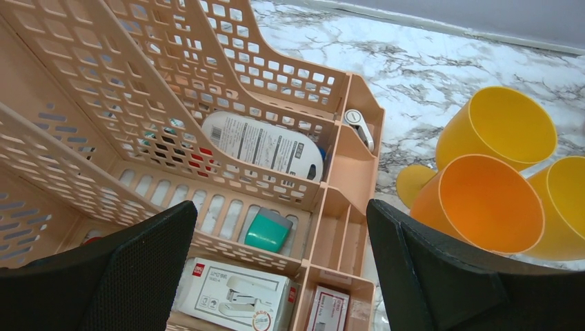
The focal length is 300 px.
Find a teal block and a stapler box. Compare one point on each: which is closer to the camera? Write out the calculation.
Teal block: at (268, 229), depth: about 33.6 cm
Stapler box: at (238, 300), depth: about 27.1 cm
Compare the depths: 27.1 < 33.6
Closer: stapler box
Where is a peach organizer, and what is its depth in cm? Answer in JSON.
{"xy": [227, 138], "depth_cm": 37.6}
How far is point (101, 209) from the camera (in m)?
0.29
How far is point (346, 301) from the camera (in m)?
0.32
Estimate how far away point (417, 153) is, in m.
0.44
